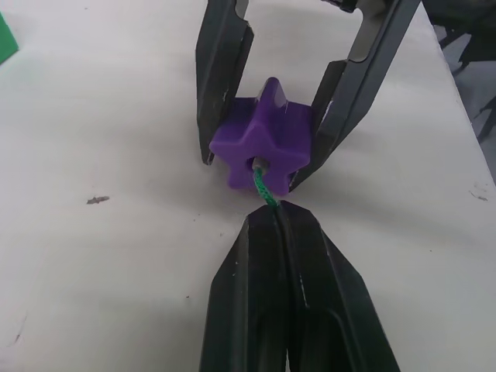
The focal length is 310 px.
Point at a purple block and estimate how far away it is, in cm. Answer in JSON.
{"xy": [267, 127], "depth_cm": 9.1}
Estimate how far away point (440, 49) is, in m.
0.20
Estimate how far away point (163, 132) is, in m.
0.13
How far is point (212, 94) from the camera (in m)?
0.10
